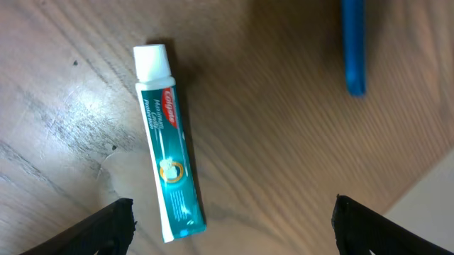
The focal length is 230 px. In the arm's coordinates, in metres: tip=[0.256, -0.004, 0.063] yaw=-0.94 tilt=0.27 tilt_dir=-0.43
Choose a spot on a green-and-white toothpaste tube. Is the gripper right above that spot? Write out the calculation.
Green-and-white toothpaste tube: pixel (181, 218)
Where the gripper would land: (202, 142)
Error right in the picture ≈ -0.018 m
Error up in the picture ≈ -0.055 m
Picture right, in the arm's axes = (cos(yaw), sin(yaw)) = (cos(-0.94), sin(-0.94)) = (0.590, -0.808)
Picture up, in the arm's axes = (-sin(yaw), cos(yaw)) = (0.808, 0.590)
Move = error right × picture right + error up × picture up = -0.018 × (0.590, -0.808) + (-0.055) × (0.808, 0.590) = (-0.055, -0.018) m
Goal = tip + move = (0.256, -0.004) + (-0.055, -0.018) = (0.201, -0.022) m
Length of the move = √((-0.055)² + (-0.018)²) = 0.058 m
Lined up (within 0.02 m)? 0.058 ≥ 0.02, so no
